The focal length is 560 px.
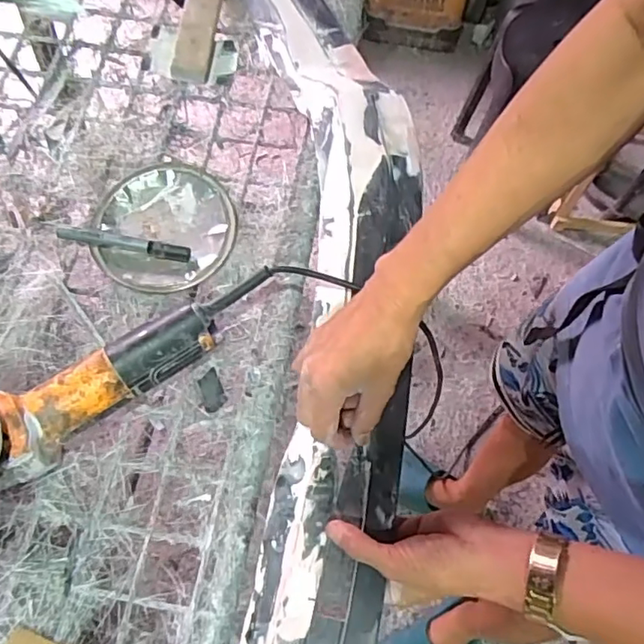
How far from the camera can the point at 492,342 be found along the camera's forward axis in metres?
1.423

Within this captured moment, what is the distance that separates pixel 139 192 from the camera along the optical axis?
62.1 centimetres

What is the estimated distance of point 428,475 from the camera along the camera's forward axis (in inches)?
45.78

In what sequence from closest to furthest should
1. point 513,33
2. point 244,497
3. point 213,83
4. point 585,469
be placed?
point 244,497 → point 585,469 → point 213,83 → point 513,33

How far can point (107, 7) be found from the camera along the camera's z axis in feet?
2.414

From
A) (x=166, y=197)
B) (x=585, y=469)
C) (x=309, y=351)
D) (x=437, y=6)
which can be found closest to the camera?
(x=309, y=351)

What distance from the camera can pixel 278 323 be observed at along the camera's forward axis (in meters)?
0.569

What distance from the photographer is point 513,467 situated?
0.944 m

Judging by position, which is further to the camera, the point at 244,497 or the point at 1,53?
the point at 1,53

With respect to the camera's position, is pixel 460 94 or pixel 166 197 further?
pixel 460 94

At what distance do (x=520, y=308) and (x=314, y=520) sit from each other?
1158mm

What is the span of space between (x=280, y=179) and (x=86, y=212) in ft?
0.719

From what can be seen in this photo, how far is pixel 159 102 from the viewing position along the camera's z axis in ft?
2.261

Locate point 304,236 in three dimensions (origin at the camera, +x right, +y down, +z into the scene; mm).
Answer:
(-20, -92, 610)

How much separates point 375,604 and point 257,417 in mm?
193

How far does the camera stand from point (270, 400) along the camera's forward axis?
537 millimetres

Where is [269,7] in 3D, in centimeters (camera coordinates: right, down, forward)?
(-6.5, -38.8, 70.2)

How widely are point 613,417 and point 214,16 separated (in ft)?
2.073

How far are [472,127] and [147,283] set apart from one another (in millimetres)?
1507

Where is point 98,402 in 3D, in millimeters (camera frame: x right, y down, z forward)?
(-196, 70, 486)

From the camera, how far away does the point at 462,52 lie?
1.863 m

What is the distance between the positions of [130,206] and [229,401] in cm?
25.1

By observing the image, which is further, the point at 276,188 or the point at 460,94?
the point at 460,94
